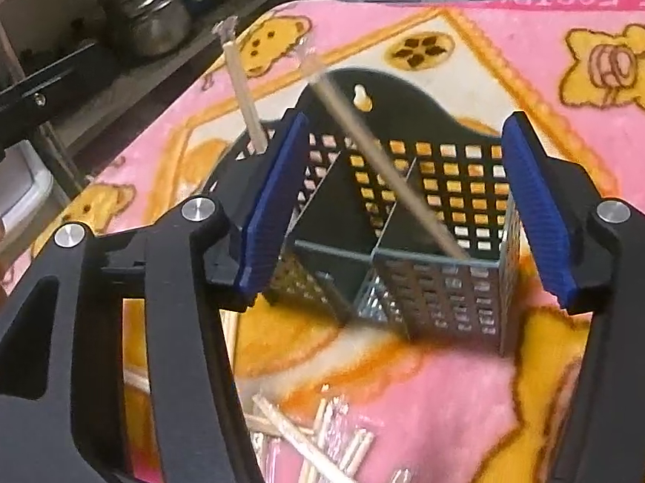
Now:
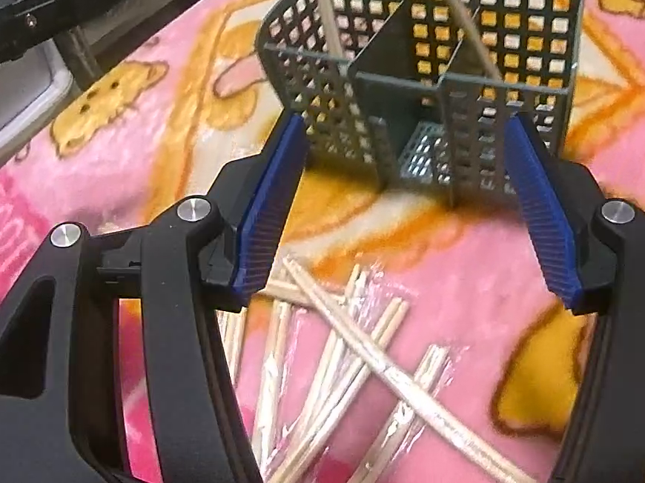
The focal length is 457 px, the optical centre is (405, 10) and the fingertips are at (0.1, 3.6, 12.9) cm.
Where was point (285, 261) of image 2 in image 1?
[255, 399]
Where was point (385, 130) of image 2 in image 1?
[333, 283]
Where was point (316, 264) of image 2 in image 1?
[286, 398]
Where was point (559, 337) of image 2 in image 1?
[522, 456]
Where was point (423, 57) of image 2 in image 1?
[369, 199]
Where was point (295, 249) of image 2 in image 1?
[264, 385]
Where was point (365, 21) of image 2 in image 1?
[309, 167]
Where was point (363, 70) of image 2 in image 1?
[303, 235]
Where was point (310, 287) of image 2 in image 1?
[280, 423]
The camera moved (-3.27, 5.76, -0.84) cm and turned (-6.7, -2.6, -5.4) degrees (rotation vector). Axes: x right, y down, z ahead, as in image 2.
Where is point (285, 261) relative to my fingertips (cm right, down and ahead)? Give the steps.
Same point in image 1: (255, 399)
Lens distortion: too large to triangulate
Estimated depth ~ 22.4 cm
Right of the camera ~ -6.8 cm
Down from the camera ~ 14.2 cm
From the fingertips = (right, down, depth) - fingertips = (-6.8, 14.2, 22.4) - (0.1, 3.6, 12.9) = (-6.9, 10.6, 9.5) cm
Between the fingers? no
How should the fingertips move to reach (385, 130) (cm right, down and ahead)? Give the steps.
Same point in image 1: (333, 283)
Lens distortion: too large to triangulate
Estimated depth ~ 25.4 cm
Right of the camera = (x - centre x) * depth / focal length = (385 - 405) * 25.4 / 457 = -1.1 cm
Down from the camera = (y - centre y) * depth / focal length = (130 - 10) * 25.4 / 457 = 6.7 cm
From the fingertips = (right, down, depth) - fingertips = (-1.1, 6.7, 25.4) - (0.1, 3.6, 12.9) = (-1.2, 3.1, 12.5) cm
Between the fingers? no
